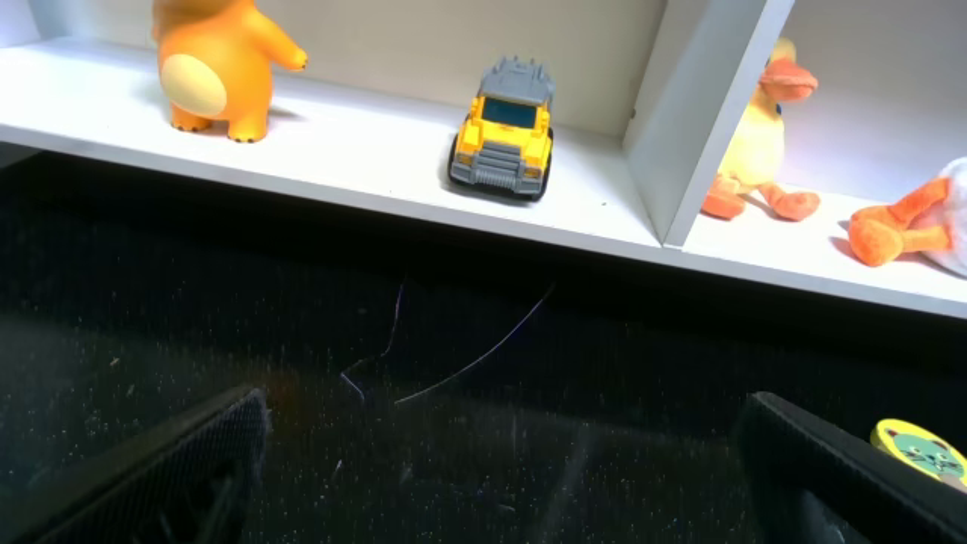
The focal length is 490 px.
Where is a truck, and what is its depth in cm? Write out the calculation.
Position in the image: (502, 148)
Edges: (467, 116), (551, 134)
Size in pixels = sqrt((551 - 467)^2 + (134 - 116)^2) = 86 px
Physical size: about 5.1 cm
Distance = focal length * physical size / size in pixels = 490 * 5.1 / 86 = 29.1 cm
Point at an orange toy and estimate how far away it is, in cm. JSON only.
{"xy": [222, 43], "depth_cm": 29.1}
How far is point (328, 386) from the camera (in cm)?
29.3
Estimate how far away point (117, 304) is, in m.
0.320
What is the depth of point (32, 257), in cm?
34.4
